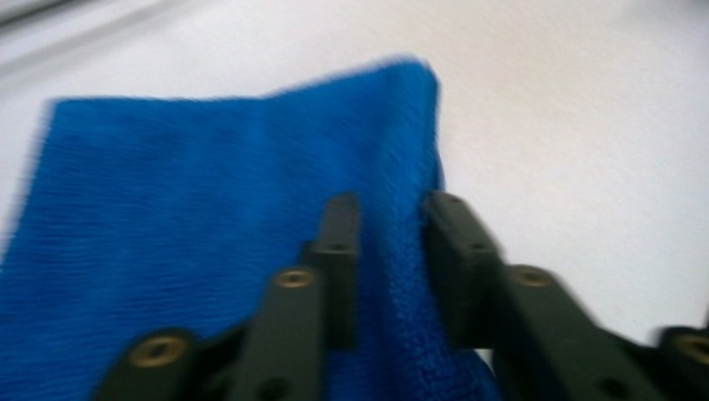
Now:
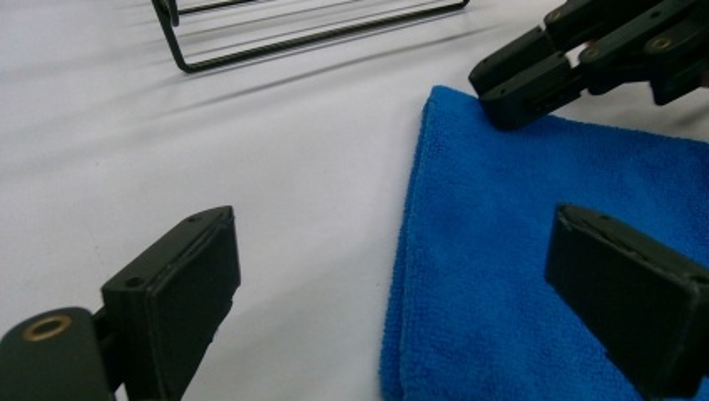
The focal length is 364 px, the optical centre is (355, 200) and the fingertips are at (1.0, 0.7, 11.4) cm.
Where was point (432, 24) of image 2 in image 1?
[111, 3]
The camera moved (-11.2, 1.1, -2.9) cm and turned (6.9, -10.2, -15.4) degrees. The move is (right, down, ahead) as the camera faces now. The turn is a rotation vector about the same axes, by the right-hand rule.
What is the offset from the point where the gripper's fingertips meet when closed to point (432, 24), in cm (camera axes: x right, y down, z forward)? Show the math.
In image 1: (111, 3)
Lens distortion: small
With the camera's turn undone = (111, 3) rotated by (-6.9, 10.2, 15.4) degrees = (251, 28)
Parallax in x = 251 − 432 = -181 px
Pixels from centre = 251 − 355 = -104 px
Depth = (focal length × move right − pixels from centre × move ahead) / parallax = (364 × (-11.2) − (-104) × (-2.9)) / (-181) = (-4076.8 − 301.6) / (-181) = -4378.4 / (-181) = 24.2 cm
Right of the camera = (x − centre x) × depth / focal length = (432 − 355) × 24.2 / 364 = 5.1 cm
Down from the camera = (y − centre y) × depth / focal length = (24 − 200) × 24.2 / 364 = -11.7 cm
From the fingertips = (right, down, depth) − fingertips = (5.1, -11.7, 24.2) − (1.0, 0.7, 11.4) = (4.1, -12.4, 12.8) cm
Is that point where the fingertips would close? no
